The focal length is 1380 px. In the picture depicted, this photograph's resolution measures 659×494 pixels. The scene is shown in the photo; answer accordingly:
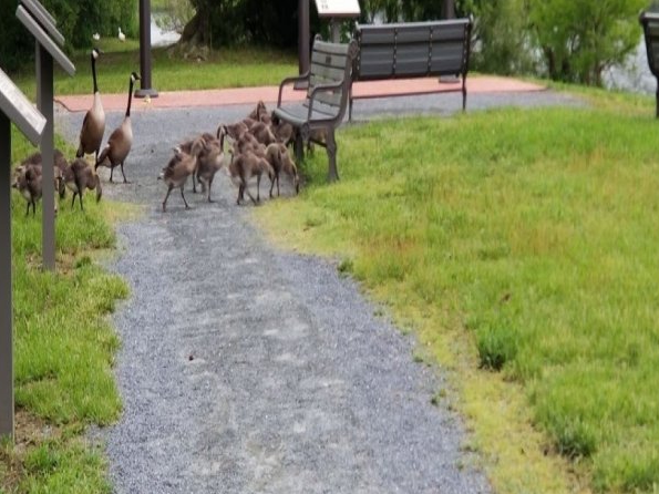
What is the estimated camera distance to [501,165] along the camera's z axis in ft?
33.7

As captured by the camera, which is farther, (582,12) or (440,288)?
(582,12)

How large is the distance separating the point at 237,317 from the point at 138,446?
1.80 metres

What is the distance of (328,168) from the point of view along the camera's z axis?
1089 cm

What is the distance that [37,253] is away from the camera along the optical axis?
838cm

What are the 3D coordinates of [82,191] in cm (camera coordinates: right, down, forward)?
(-174, -39, 979)

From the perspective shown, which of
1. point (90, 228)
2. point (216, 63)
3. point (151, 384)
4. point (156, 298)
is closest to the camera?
point (151, 384)

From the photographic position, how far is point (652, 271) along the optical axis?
6914mm

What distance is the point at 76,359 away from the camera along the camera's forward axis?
6135 mm

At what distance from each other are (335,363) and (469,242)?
1.96m

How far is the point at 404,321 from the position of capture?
6.70 meters

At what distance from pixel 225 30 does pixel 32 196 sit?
18.2 meters

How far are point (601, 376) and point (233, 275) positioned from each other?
2.98 m

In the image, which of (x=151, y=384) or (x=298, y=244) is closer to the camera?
(x=151, y=384)

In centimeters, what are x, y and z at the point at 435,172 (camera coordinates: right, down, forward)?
(79, -55, 1022)

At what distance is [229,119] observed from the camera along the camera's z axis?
588 inches

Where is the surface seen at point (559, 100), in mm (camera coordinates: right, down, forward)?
(2735, -1742, 16305)

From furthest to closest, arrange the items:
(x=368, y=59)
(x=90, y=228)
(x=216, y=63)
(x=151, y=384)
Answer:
(x=216, y=63) → (x=368, y=59) → (x=90, y=228) → (x=151, y=384)

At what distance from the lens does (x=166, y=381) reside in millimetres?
6046

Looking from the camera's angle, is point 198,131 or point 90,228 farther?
point 198,131

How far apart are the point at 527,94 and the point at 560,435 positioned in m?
12.6

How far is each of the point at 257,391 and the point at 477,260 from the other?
2014 mm

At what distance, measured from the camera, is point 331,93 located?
37.0 ft
